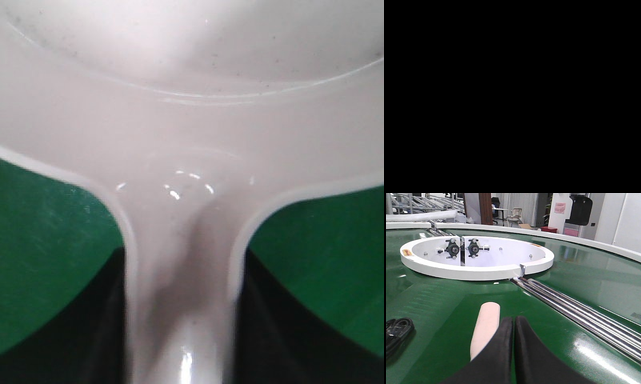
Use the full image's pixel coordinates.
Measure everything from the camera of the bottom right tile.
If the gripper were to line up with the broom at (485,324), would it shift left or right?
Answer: left
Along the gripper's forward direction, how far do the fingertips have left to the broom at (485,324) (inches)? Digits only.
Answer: 6.8
